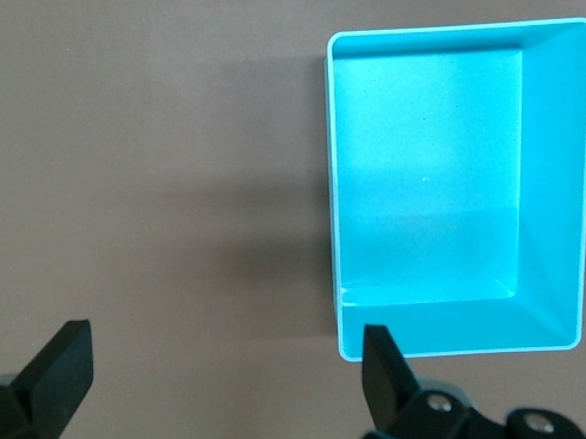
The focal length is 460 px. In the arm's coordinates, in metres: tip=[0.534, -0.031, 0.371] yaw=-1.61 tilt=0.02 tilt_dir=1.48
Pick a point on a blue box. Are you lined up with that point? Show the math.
Blue box: at (458, 124)
Where the gripper would land: (256, 182)
Gap right in the image: about 0.230 m
Gap up in the image: about 0.063 m
Image right, in the arm's axes = (cos(yaw), sin(yaw)) = (cos(-1.61), sin(-1.61)) = (-0.039, -0.999)
Image up, in the arm's axes = (-sin(yaw), cos(yaw)) = (0.999, -0.039)
Move = gap right * image right + gap up * image up = 0.230 * (-0.039, -0.999) + 0.063 * (0.999, -0.039) = (0.054, -0.232) m
Goal = tip + move = (0.534, -0.031) + (0.054, -0.232) = (0.588, -0.263) m
Length of the move = sqrt(0.054^2 + (-0.232)^2) = 0.238 m
Lined up (within 0.02 m)? 0.238 >= 0.02, so no
